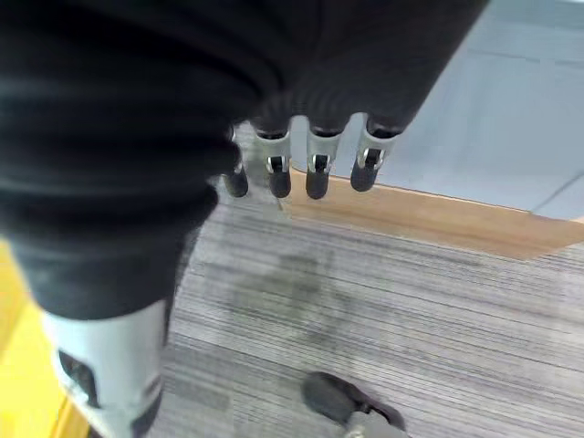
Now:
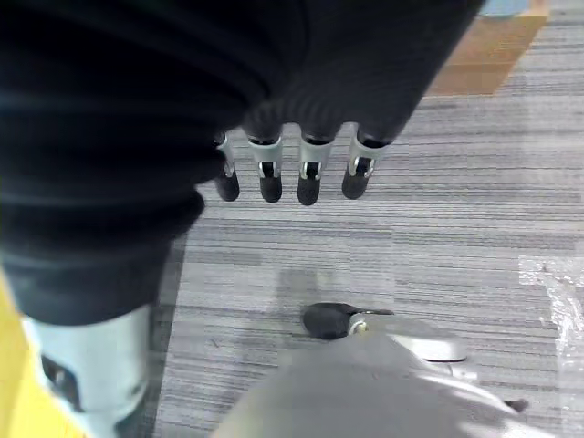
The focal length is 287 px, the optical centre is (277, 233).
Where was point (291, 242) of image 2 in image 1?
[234, 376]
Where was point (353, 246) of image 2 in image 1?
[298, 407]
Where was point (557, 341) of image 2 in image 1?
out of view
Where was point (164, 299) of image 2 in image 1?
hidden
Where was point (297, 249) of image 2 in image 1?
[238, 388]
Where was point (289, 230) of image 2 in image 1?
[236, 361]
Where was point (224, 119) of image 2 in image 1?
on the gripper
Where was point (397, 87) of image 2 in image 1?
on the gripper
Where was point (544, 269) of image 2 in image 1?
out of view
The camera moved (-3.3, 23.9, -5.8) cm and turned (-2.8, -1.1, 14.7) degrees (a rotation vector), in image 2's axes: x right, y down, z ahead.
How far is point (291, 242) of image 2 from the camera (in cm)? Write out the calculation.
Same point in image 1: (234, 376)
Lens distortion: small
Corrected for the turn = (234, 376) rotated by (2.8, 1.1, -14.7) degrees = (275, 364)
Shift in y = 364 - 242 = 122 px
Pixels from centre = 364 - 233 = 131 px
Depth = (focal length · move down - pixels from centre · move ahead) / shift = (287 · 23.9 - 131 · (-5.8)) / 122 = (6859.3 - (-759.8)) / 122 = 7619.1 / 122 = 62.5 cm
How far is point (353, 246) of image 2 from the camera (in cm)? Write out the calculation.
Same point in image 1: (298, 407)
Lens distortion: small
Corrected for the turn = (298, 407) rotated by (2.8, 1.1, -14.7) degrees = (344, 378)
Shift in y = 378 - 246 = 132 px
Pixels from centre = 378 - 233 = 145 px
Depth = (focal length · move down - pixels from centre · move ahead) / shift = (287 · 23.9 - 145 · (-5.8)) / 132 = (6859.3 - (-841)) / 132 = 7700.3 / 132 = 58.3 cm
